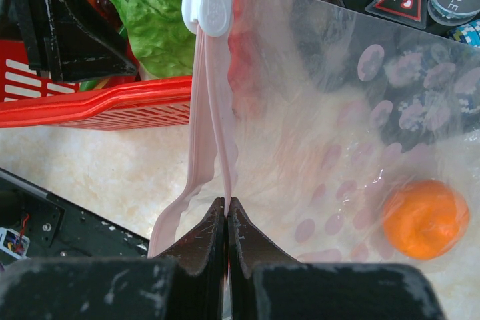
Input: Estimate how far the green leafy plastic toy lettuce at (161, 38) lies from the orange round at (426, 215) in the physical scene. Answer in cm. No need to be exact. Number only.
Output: 32
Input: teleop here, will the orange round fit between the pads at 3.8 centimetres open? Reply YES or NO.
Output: NO
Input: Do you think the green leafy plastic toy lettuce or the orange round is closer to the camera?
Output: green leafy plastic toy lettuce
